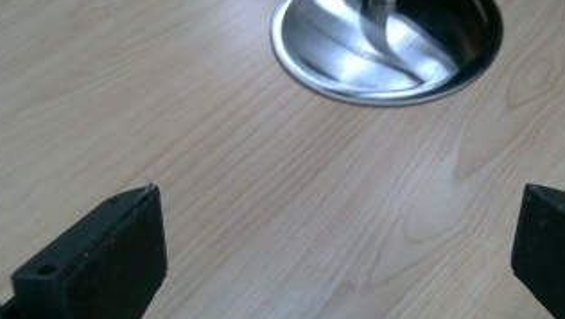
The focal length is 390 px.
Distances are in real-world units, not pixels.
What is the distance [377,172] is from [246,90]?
0.096 m

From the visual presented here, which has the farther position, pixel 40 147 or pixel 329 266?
pixel 40 147

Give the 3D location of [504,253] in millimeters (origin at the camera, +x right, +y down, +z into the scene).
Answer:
(97, 41, 164)

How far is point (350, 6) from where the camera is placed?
0.870 ft

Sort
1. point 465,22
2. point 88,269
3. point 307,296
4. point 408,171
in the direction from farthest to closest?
point 465,22 → point 408,171 → point 307,296 → point 88,269

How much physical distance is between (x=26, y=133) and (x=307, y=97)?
0.176 m

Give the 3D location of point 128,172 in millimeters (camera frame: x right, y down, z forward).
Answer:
(-85, 8, 218)

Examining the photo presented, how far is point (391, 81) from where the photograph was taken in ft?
0.735

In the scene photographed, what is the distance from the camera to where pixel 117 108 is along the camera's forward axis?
0.247 metres

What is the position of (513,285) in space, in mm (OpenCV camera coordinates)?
(97, 53, 156)

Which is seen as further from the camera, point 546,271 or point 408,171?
point 408,171

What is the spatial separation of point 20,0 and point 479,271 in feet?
1.282

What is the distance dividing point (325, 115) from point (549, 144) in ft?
0.380

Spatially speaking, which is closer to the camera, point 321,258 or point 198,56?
point 321,258

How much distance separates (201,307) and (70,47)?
0.727ft

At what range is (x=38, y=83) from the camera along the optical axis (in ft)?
0.889

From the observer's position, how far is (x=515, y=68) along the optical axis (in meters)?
0.221

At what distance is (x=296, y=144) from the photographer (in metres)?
0.213

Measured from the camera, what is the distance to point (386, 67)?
0.231m

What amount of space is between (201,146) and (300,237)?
8.0 centimetres

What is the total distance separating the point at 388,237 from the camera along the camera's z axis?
0.577 ft

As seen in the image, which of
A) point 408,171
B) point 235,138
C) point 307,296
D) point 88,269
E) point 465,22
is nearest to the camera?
point 88,269

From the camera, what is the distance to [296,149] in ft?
0.692
